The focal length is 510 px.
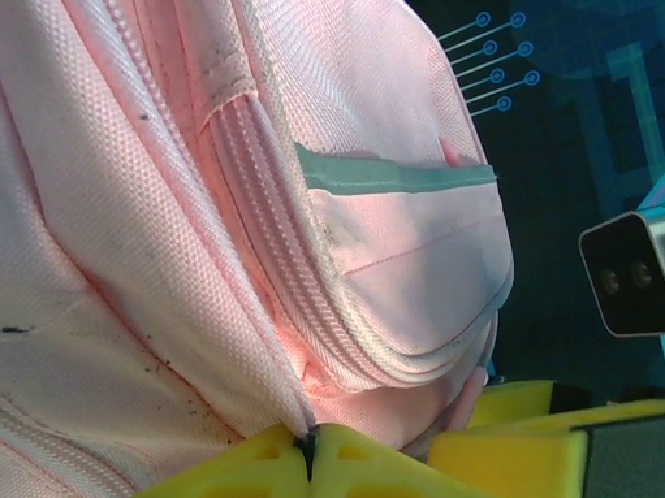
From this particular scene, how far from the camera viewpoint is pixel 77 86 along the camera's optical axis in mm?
74

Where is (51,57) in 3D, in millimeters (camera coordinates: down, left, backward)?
(-28, 42, -74)

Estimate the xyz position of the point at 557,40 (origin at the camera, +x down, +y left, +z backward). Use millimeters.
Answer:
(-253, -273, -638)

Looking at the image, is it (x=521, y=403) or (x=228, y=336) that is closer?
(x=228, y=336)

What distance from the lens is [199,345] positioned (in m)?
0.086

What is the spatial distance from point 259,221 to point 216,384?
0.031 m

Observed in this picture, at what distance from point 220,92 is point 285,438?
2.38 inches

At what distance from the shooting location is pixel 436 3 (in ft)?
2.276

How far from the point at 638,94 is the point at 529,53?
0.134 meters

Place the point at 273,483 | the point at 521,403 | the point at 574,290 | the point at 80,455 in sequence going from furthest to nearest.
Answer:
1. the point at 574,290
2. the point at 521,403
3. the point at 80,455
4. the point at 273,483

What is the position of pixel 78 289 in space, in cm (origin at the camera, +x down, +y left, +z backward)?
(0.7, 4.6, -8.8)

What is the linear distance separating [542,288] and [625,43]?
0.307 metres

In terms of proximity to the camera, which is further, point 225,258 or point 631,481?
point 631,481

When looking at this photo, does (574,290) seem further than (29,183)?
Yes

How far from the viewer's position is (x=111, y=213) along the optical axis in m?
0.079

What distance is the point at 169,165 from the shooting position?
0.263 feet

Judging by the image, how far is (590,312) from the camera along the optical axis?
2.210ft

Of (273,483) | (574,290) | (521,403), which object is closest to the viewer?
(273,483)

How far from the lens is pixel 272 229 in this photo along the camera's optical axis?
9.4 cm

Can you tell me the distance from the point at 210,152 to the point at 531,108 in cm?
65.5

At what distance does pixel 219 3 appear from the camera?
0.088 m

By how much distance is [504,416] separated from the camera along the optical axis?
189 mm

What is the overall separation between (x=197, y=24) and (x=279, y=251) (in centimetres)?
4.3
